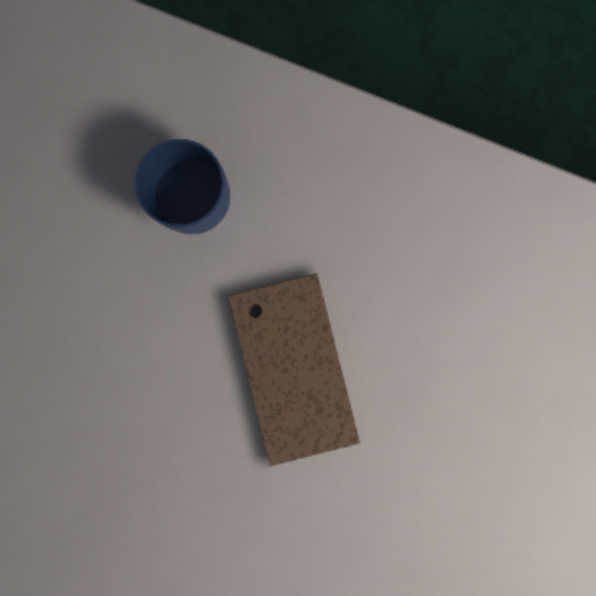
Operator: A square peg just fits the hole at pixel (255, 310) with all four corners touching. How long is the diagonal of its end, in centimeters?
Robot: 0.9
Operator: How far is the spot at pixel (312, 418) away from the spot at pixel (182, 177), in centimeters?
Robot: 18.6
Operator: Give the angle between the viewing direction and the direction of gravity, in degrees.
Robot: 6
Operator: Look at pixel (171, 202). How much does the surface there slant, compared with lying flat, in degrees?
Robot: 0
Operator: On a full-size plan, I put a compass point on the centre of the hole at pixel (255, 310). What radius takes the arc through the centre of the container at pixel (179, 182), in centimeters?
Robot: 9.1
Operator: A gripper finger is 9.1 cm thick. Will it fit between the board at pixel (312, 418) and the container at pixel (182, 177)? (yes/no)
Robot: No.
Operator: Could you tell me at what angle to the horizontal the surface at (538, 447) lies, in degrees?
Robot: 0
